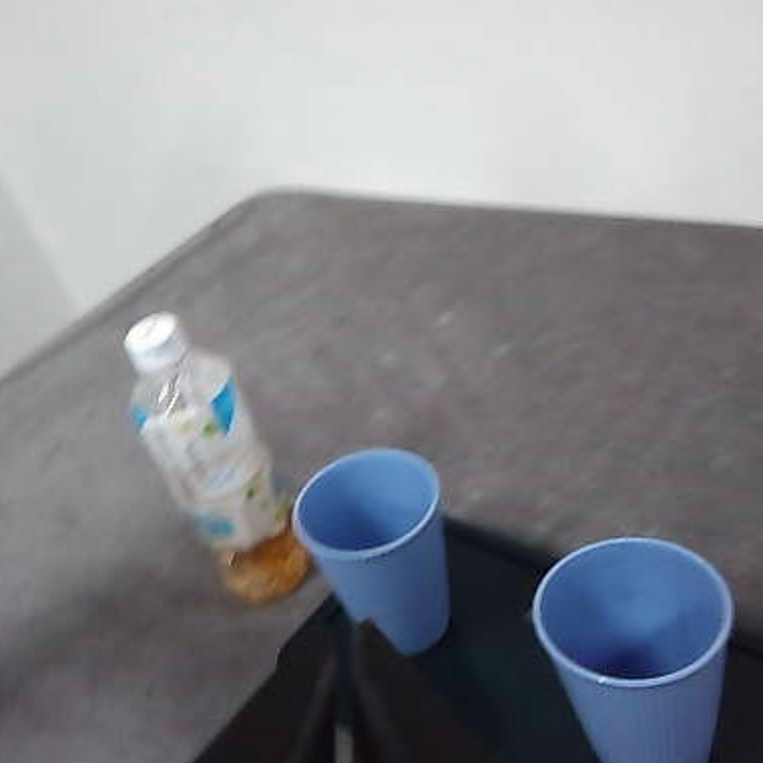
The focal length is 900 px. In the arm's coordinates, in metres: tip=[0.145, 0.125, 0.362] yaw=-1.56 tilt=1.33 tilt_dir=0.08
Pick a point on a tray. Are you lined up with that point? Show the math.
Tray: at (490, 669)
Spot straight below the gripper: below the image
Offset right in the image ≈ -0.007 m
Offset up in the image ≈ 0.259 m
Image right, in the arm's axes = (cos(yaw), sin(yaw)) = (cos(-1.56), sin(-1.56)) = (0.011, -1.000)
Image up, in the arm's axes = (-sin(yaw), cos(yaw)) = (1.000, 0.011)
Move = offset right * image right + offset up * image up = -0.007 * (0.011, -1.000) + 0.259 * (1.000, 0.011) = (0.259, 0.010) m
New position = tip + move = (0.145, 0.125) + (0.259, 0.010) = (0.404, 0.135) m
Distance to move = sqrt(0.259^2 + 0.010^2) = 0.259 m
Lined up (within 0.02 m)? 0.259 >= 0.02, so no
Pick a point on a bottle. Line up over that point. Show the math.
Bottle: at (191, 418)
Spot straight below the gripper: below the image
Offset right in the image ≈ -0.131 m
Offset up in the image ≈ 0.326 m
Image right, in the arm's axes = (cos(yaw), sin(yaw)) = (cos(-1.56), sin(-1.56)) = (0.011, -1.000)
Image up, in the arm's axes = (-sin(yaw), cos(yaw)) = (1.000, 0.011)
Move = offset right * image right + offset up * image up = -0.131 * (0.011, -1.000) + 0.326 * (1.000, 0.011) = (0.325, 0.135) m
New position = tip + move = (0.145, 0.125) + (0.325, 0.135) = (0.470, 0.260) m
Distance to move = sqrt(0.325^2 + 0.135^2) = 0.352 m
Lined up before the move (within 0.02 m)? 0.352 >= 0.02, so no
